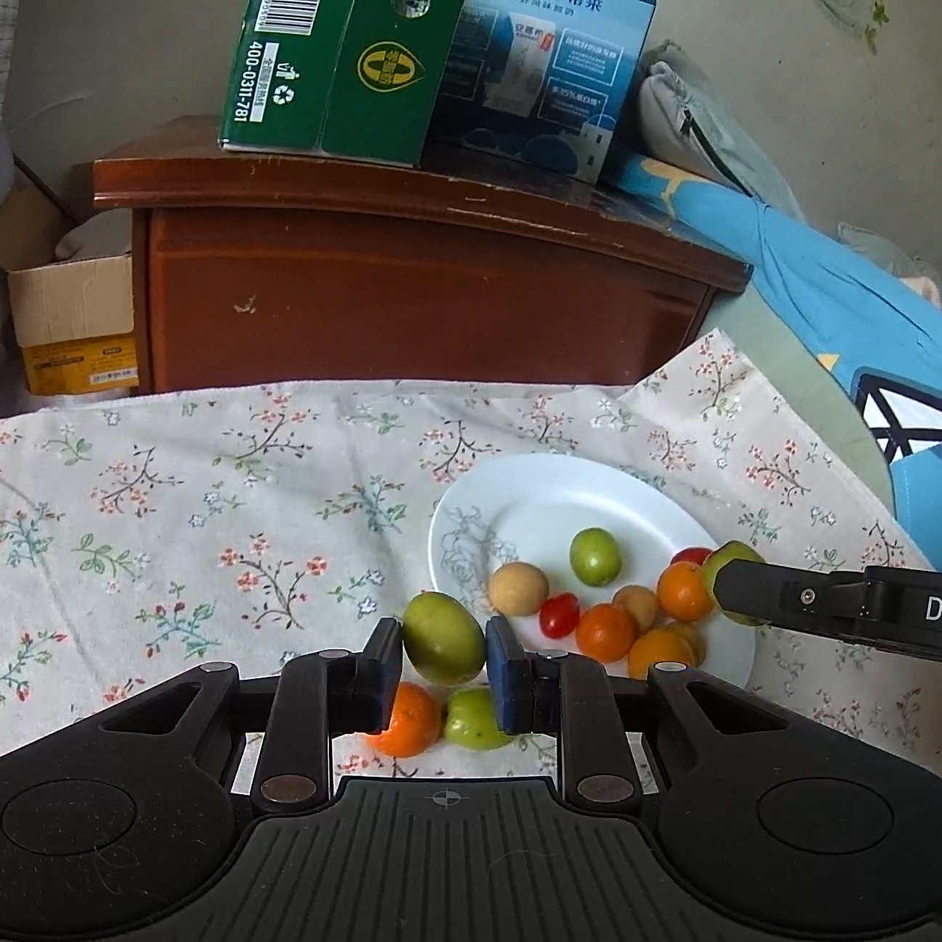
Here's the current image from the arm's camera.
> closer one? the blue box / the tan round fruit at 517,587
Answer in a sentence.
Comparing how far the blue box and the tan round fruit at 517,587 are from the camera, the nearer is the tan round fruit.
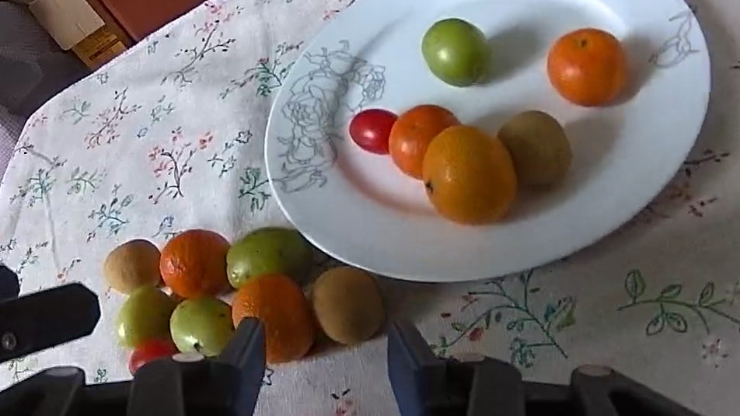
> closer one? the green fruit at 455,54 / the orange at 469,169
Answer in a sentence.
Comparing how far the green fruit at 455,54 and the orange at 469,169 are from the camera, the nearer is the orange.
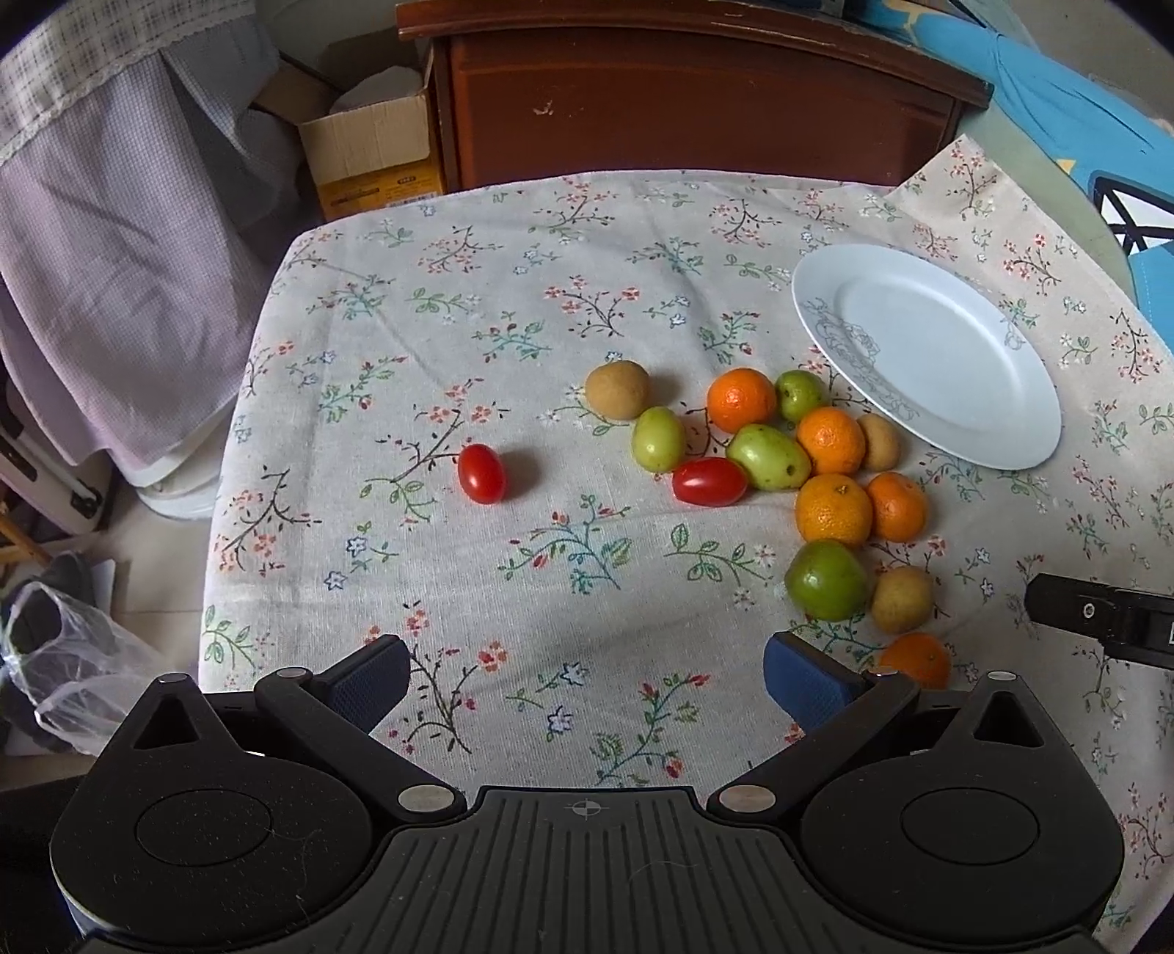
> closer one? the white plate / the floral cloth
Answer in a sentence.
Comparing how far the white plate and the floral cloth are from the camera, the nearer is the floral cloth.
